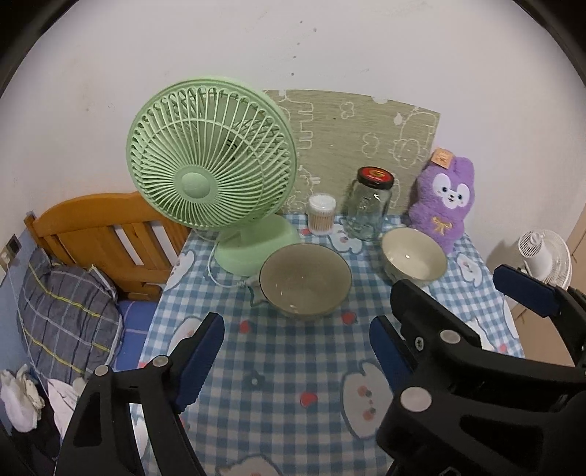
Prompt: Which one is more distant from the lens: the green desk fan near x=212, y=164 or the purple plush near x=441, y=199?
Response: the purple plush

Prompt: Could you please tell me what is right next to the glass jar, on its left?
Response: A small white tub

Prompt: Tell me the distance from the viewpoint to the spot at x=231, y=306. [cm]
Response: 35.0 cm

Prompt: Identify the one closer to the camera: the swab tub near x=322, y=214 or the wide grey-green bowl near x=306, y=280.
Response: the wide grey-green bowl

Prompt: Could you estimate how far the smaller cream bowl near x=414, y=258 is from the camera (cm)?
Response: 37.9 cm

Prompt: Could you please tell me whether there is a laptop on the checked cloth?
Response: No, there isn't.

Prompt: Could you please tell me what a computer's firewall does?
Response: It filters network traffic

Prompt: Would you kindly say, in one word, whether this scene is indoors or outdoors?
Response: Indoors

